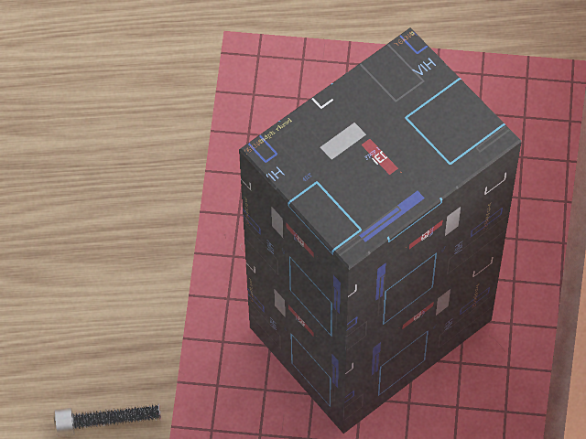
Q1. Please identify which of the box at [376, 227] and the spot at [50, 252] is nearest the camera.
A1. The box at [376, 227]

Q2. Does the gap between the lens and the bolt at [77, 420] exceed 100 in? (Y/N)
A2. N

Q3. What's the depth of the spot at [558, 202] in this frame? Give it in inches. A rough figure will do.
A3. Approx. 43 in

